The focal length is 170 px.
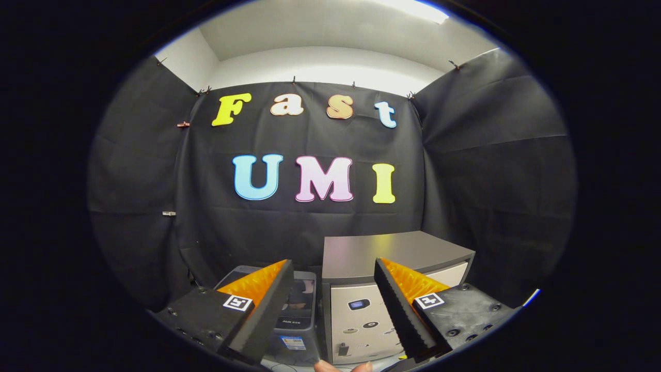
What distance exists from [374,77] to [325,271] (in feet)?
5.61

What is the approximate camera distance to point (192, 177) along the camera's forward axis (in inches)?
33.25

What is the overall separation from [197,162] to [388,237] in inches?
49.21

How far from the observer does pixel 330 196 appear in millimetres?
1043

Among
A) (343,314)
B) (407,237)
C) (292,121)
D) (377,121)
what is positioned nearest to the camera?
(343,314)

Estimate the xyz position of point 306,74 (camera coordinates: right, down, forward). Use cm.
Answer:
(-24.3, -116.3, 108.9)

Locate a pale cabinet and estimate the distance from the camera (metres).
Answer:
[361,315], 0.298 metres

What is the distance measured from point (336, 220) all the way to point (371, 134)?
72.9 cm

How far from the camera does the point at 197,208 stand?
844 millimetres

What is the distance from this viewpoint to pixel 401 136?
1.15 m

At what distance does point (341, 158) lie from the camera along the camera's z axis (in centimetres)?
107.6

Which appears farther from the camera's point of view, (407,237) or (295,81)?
(295,81)

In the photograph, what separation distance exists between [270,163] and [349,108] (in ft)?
2.40

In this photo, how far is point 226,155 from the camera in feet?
3.02

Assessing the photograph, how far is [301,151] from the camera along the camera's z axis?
1028 mm

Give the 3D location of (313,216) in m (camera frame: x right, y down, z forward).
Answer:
(-0.128, 0.160, 1.011)

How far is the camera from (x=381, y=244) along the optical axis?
1.591 ft

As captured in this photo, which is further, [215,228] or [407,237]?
[215,228]
